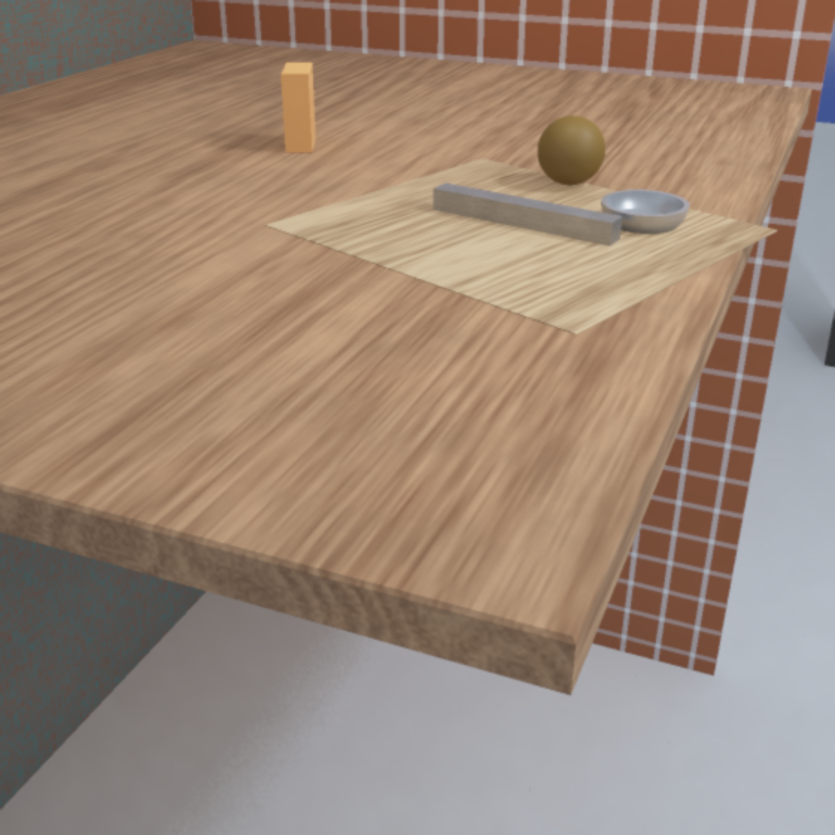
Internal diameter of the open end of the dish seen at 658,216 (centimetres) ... 5.8
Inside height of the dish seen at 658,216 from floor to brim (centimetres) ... 1.3
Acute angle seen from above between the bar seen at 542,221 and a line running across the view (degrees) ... 33
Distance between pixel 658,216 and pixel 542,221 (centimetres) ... 8.5
